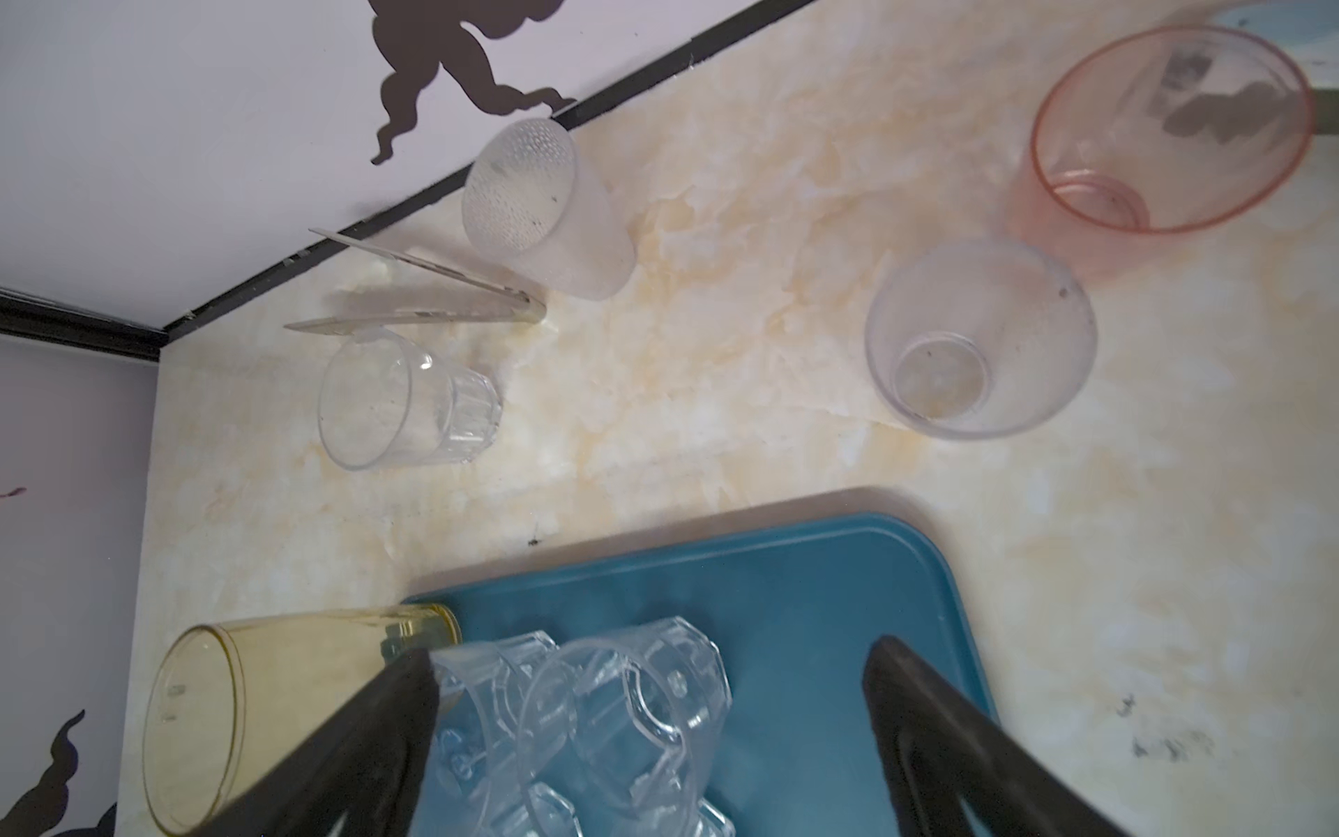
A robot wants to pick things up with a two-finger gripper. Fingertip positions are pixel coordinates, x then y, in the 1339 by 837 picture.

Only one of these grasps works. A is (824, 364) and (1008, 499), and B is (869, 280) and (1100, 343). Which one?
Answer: B

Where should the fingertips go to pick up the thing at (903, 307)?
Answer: [[863, 303], [1071, 416]]

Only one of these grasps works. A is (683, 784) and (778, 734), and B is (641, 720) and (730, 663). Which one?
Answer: B

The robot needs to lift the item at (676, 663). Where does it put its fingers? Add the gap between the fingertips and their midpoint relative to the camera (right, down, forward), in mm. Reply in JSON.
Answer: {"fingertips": [[641, 717], [725, 657]], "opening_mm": 54, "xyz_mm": [15, 132, 234]}

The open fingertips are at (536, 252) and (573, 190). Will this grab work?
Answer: No

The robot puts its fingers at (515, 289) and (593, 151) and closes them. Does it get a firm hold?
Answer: Yes

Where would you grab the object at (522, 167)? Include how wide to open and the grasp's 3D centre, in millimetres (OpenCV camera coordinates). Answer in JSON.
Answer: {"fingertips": [[508, 286], [600, 158]], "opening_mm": 90, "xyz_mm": [-60, -102, 285]}

